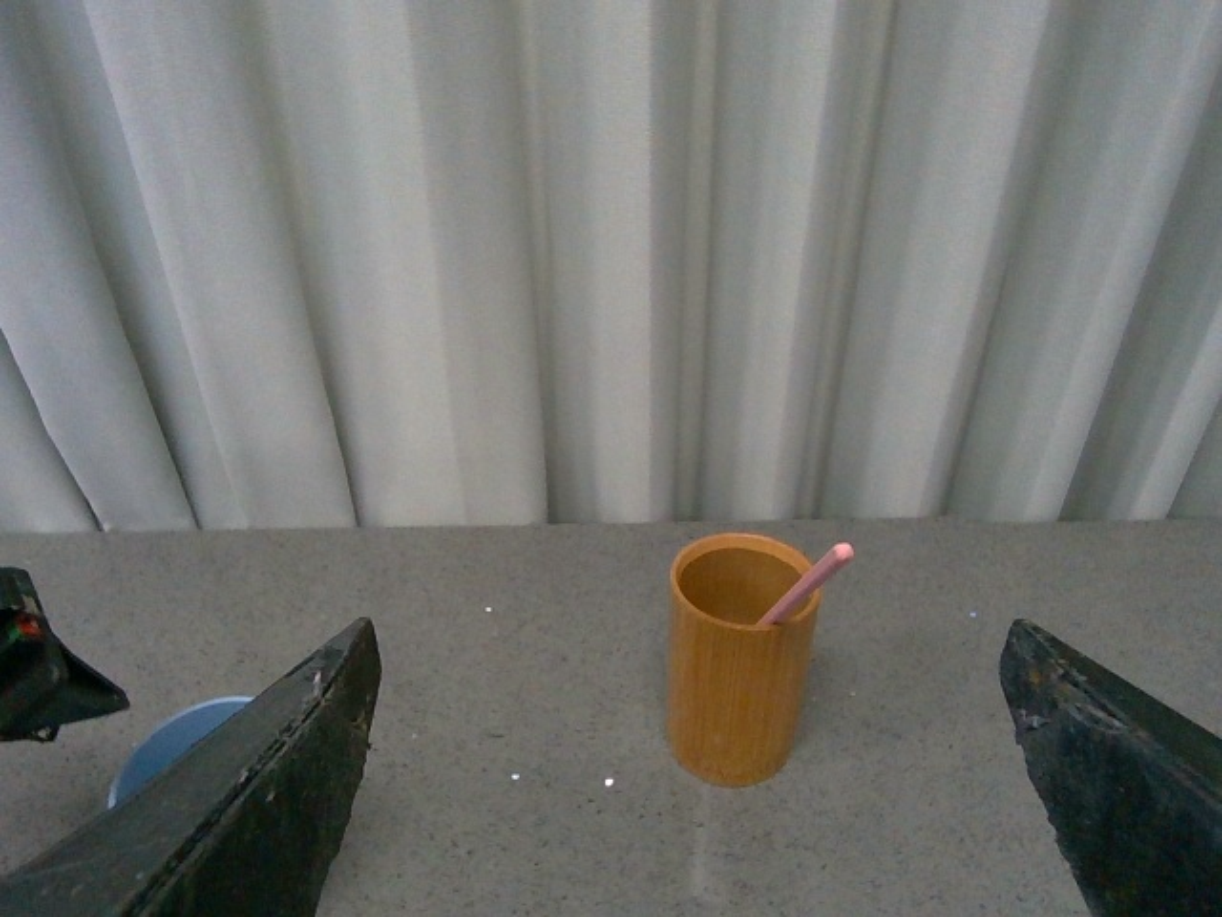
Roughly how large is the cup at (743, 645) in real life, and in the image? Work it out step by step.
Physical size ≈ 14.8 cm
Opposite edges: (741, 786), (746, 534)
Apparent size = √((746 − 741)² + (786 − 534)²) = 252 px
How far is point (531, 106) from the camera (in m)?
0.537
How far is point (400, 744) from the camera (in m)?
0.476
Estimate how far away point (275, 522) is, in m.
0.668
